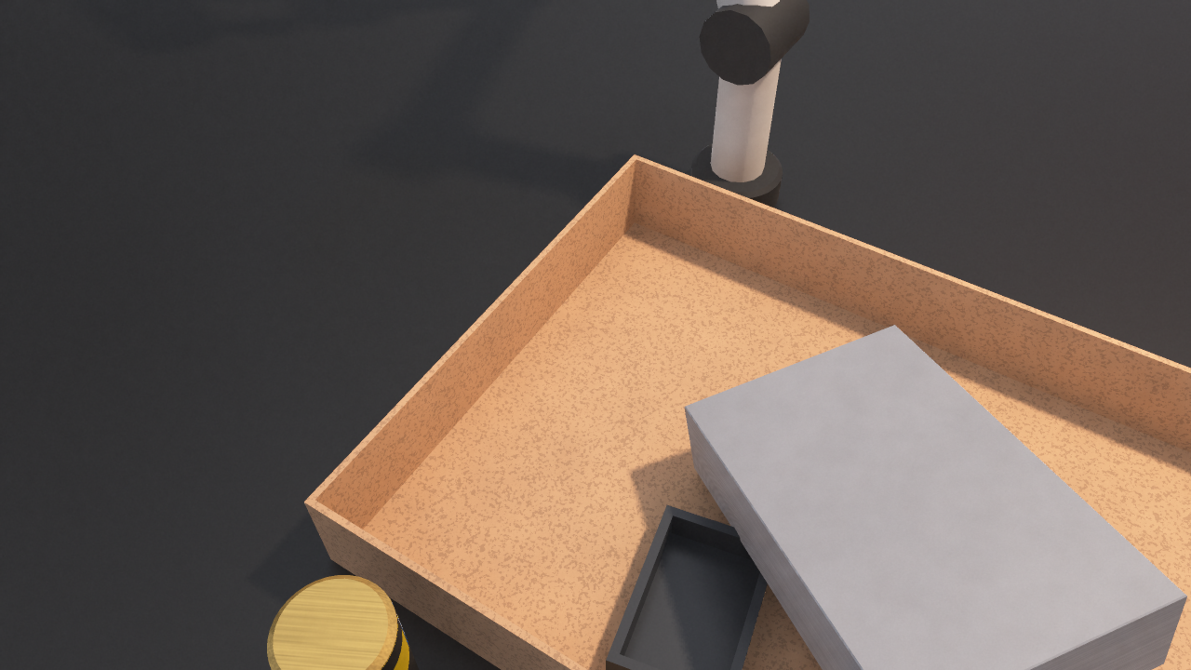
<question>What's the additional depth of the point at (1049, 139) compared with the box at (920, 523)? Answer in a sentence.</question>
<answer>Measured from the camera, the point at (1049, 139) sits behind the box at (920, 523) by 40.1 centimetres.</answer>
<question>What's the additional depth of the point at (1131, 99) compared with the point at (778, 611)? Answer in a sentence.</question>
<answer>Measured from the camera, the point at (1131, 99) sits behind the point at (778, 611) by 36.2 centimetres.</answer>
<question>What's the additional depth of the tray at (690, 600) compared with the point at (1131, 556)? Answer in a sentence.</question>
<answer>Measured from the camera, the tray at (690, 600) sits behind the point at (1131, 556) by 12.2 centimetres.</answer>
